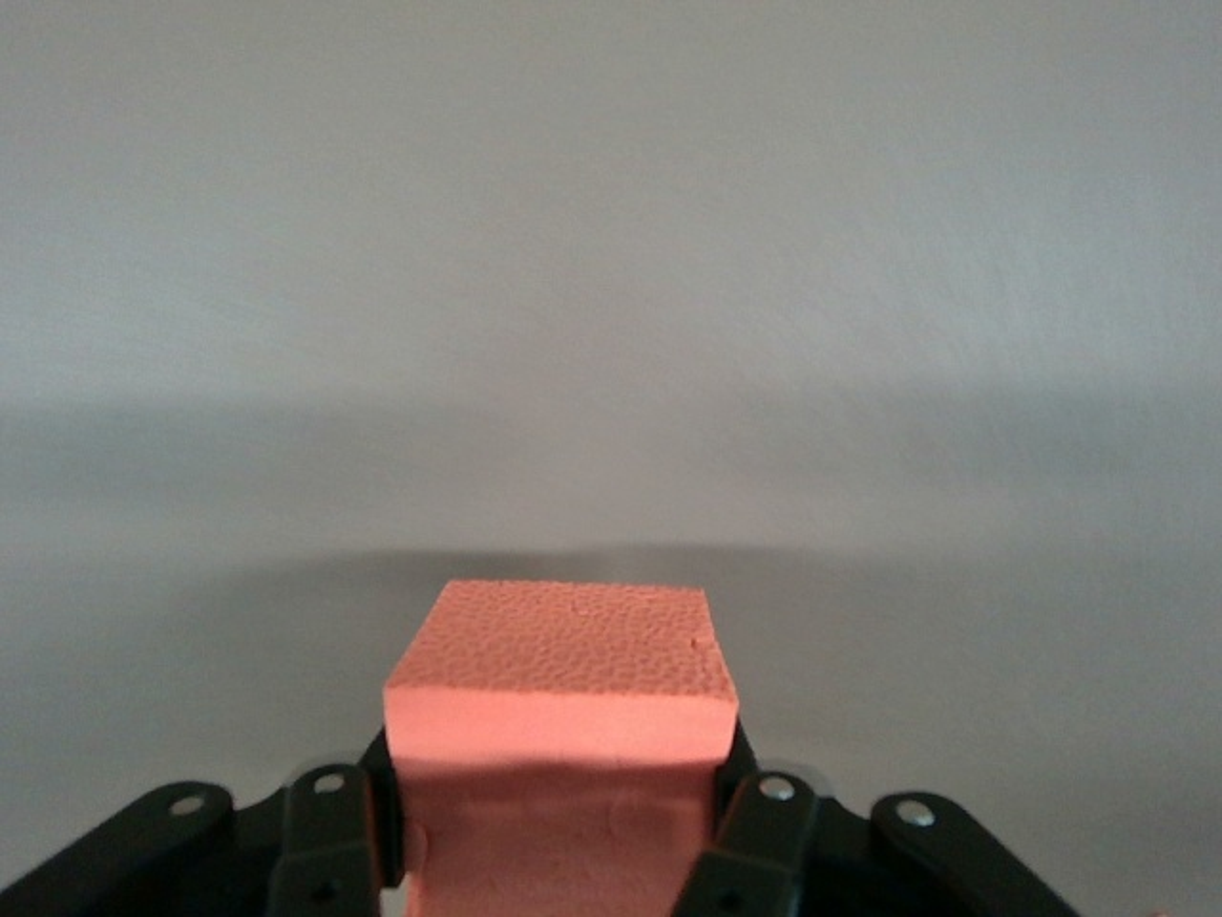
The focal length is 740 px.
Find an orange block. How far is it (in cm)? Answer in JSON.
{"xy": [562, 715], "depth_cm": 12.4}
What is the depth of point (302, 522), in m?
0.240
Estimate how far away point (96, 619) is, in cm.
24.1
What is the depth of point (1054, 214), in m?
0.238
